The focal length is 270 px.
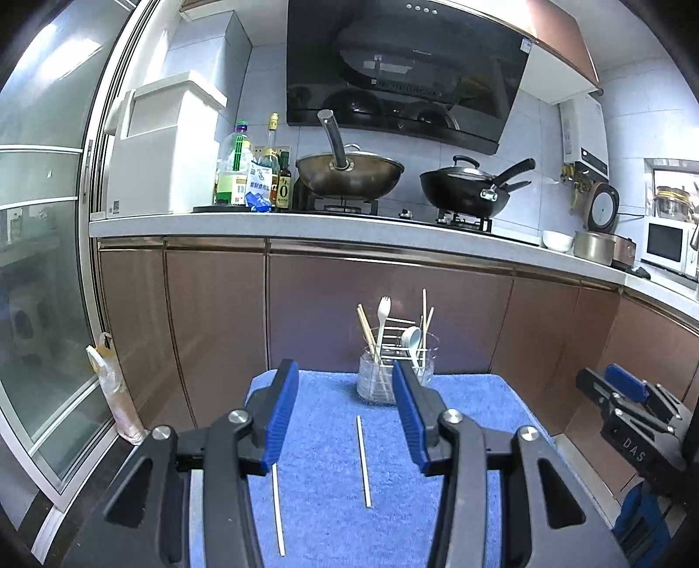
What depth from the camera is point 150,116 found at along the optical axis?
0.412 m

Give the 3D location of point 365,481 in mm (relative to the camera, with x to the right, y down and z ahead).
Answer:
(28, 266, 314)

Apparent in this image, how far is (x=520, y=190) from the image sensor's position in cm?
100.5

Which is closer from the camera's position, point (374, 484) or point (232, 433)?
point (232, 433)

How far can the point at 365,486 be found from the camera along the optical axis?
30.5 centimetres

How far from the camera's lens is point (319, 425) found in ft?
1.400

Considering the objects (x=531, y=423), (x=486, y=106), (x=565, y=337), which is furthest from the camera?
(x=486, y=106)

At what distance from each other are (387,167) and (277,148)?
1.745 feet

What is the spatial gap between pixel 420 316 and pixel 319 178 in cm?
44.6

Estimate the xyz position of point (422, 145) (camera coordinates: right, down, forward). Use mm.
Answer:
(314, -611, 954)

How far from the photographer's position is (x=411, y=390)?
0.092 meters

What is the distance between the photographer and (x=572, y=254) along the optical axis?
0.895 m

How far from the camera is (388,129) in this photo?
0.895 metres

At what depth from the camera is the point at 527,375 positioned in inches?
25.01

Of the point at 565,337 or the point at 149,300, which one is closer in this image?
the point at 149,300

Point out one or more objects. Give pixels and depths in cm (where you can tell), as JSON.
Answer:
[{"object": "white counter", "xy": [306, 225], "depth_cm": 49.3}, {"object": "glass sliding door", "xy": [39, 262]}, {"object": "clear utensil holder", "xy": [379, 378]}, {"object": "blue towel", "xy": [332, 503], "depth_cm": 27.6}, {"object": "plastic bag", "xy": [112, 385]}]

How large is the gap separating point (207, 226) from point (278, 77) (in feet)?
2.835

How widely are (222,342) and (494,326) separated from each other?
2.121ft
